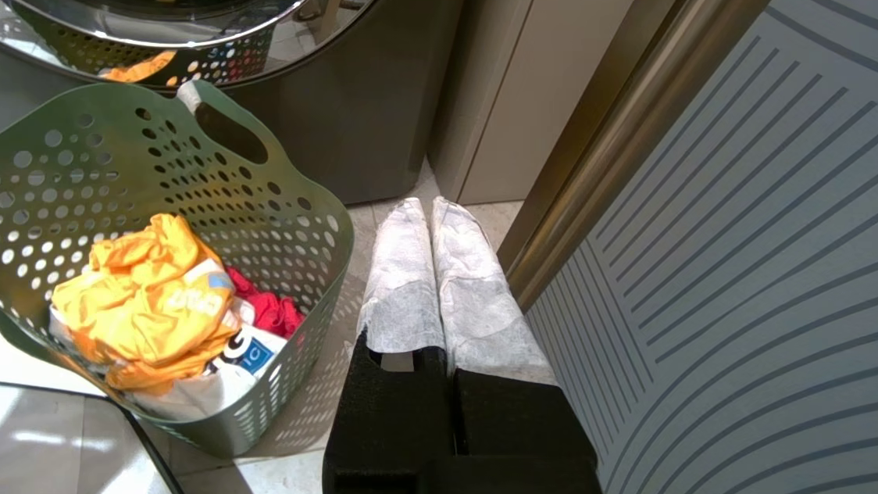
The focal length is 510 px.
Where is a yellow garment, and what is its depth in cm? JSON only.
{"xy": [143, 307], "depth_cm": 63.6}
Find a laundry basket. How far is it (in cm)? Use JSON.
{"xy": [112, 159], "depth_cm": 64.6}
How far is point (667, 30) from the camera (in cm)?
24.6
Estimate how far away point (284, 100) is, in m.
0.665
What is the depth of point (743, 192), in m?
0.242
